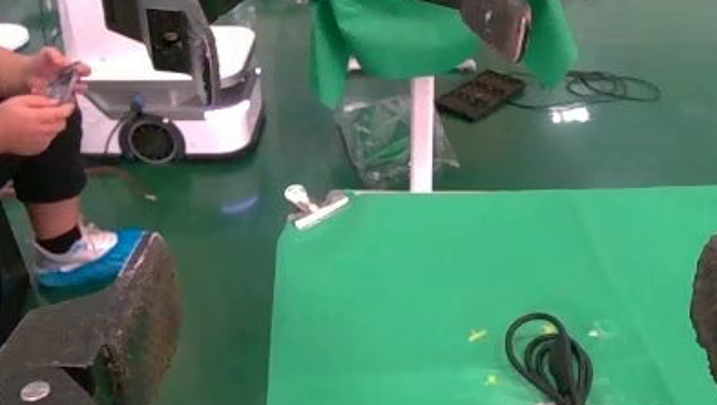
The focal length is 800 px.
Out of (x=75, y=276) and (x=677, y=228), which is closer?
(x=677, y=228)

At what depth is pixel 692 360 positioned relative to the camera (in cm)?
70.1

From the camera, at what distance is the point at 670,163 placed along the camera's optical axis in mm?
2377

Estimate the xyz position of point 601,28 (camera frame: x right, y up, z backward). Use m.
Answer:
(0.979, 0.701, -3.177)

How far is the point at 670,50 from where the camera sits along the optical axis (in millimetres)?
2996

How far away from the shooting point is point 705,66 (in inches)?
113.30

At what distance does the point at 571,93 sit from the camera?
2.731 metres

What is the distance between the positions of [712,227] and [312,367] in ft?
1.559

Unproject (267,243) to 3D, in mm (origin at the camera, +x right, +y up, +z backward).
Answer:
(-246, -112, -2174)

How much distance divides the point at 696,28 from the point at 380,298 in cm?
283.6

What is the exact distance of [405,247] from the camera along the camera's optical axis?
854 mm

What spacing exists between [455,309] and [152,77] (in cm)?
175.6

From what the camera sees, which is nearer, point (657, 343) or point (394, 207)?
point (657, 343)

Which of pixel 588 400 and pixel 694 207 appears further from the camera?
pixel 694 207

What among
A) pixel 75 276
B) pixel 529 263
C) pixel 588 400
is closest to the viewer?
pixel 588 400

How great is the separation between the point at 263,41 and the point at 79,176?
156.2 cm

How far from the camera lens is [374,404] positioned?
674 mm

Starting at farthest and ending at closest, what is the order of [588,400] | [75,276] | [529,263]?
[75,276], [529,263], [588,400]

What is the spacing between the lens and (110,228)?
2232 mm

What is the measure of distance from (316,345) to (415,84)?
52.78 inches

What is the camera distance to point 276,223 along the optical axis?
7.376 ft

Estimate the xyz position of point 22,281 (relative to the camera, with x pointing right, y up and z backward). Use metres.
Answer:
(-0.761, -0.181, -1.825)

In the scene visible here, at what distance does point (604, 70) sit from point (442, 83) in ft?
1.990
